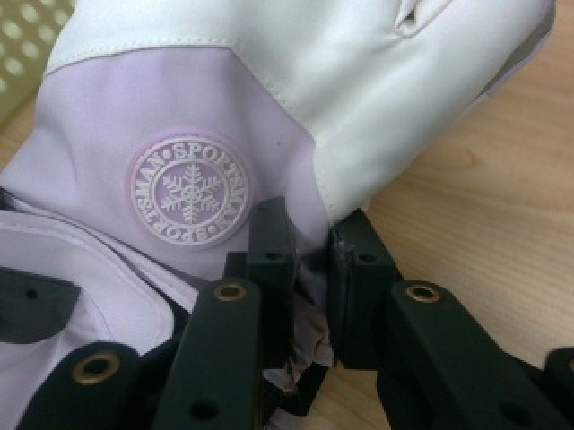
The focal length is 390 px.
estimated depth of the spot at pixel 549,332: 14.6 centimetres
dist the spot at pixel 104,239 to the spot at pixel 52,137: 2.6 centimetres
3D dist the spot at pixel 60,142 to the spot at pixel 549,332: 16.9 centimetres
